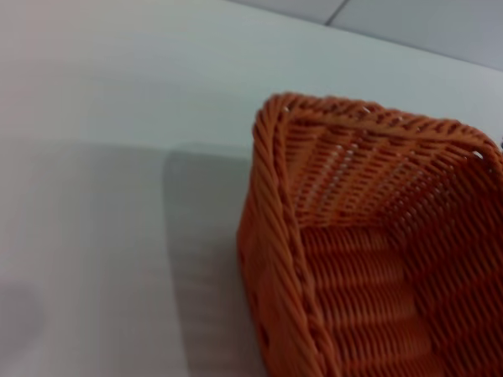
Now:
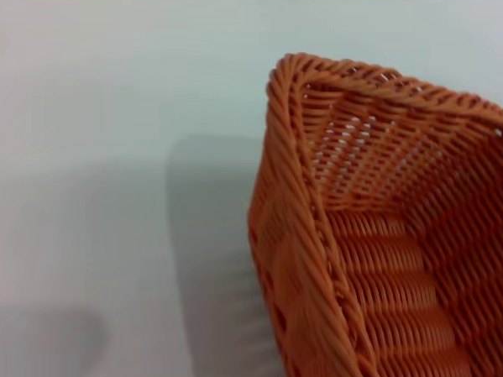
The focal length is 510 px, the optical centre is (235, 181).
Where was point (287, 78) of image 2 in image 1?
moved
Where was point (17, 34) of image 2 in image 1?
[75, 2]
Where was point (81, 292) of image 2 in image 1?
[100, 240]
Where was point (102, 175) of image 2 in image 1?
[134, 141]
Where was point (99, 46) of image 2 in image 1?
[147, 29]
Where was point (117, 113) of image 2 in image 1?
[155, 91]
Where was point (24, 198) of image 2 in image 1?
[61, 145]
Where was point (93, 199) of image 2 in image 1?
[123, 161]
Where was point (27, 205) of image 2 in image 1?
[62, 152]
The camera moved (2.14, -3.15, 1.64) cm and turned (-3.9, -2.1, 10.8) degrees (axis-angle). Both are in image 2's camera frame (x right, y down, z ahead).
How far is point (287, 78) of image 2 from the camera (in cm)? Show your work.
Same point in image 1: it moved, so can't triangulate
Depth by eye ≈ 24.8 cm
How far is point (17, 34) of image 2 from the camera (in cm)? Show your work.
Same point in image 1: (75, 2)
Lens distortion: small
Corrected for the turn = (75, 2) rotated by (3.9, 2.1, -10.8) degrees = (57, -3)
Disparity in x = 57 − 17 = 40 px
Pixels from centre = 57 − 235 = -178 px
Depth = (focal length × move right − pixels from centre × move ahead) ÷ disparity = (510 × 2.14 − (-178) × 1.64) ÷ 40 = (1091.4 − (-291.92)) ÷ 40 = 1383.32 ÷ 40 = 34.6 cm
